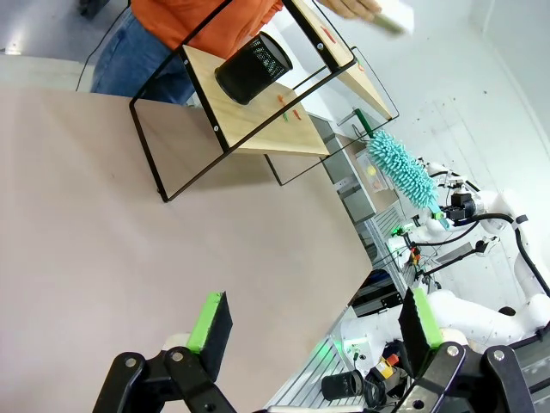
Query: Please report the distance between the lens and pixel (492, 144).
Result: 10.0 feet
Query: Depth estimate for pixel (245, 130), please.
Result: 1.5 feet
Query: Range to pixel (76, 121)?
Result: 1.3 feet
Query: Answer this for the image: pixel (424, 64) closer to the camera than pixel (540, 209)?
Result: no
